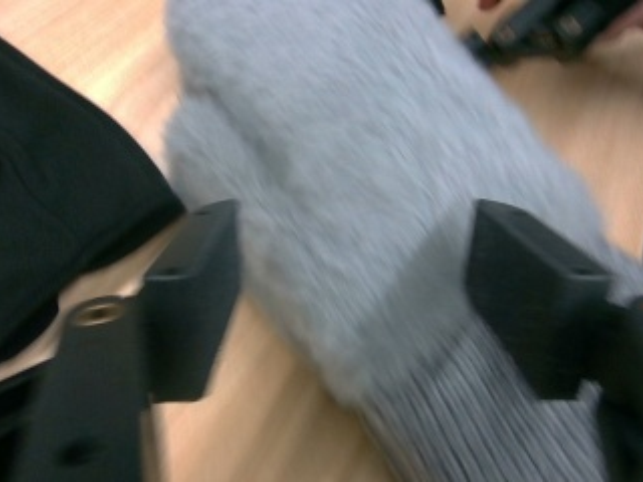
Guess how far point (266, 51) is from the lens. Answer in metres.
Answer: 0.166m
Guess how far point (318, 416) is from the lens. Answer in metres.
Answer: 0.148m
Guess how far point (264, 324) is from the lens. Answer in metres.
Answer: 0.158m
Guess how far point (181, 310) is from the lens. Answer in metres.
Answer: 0.076m
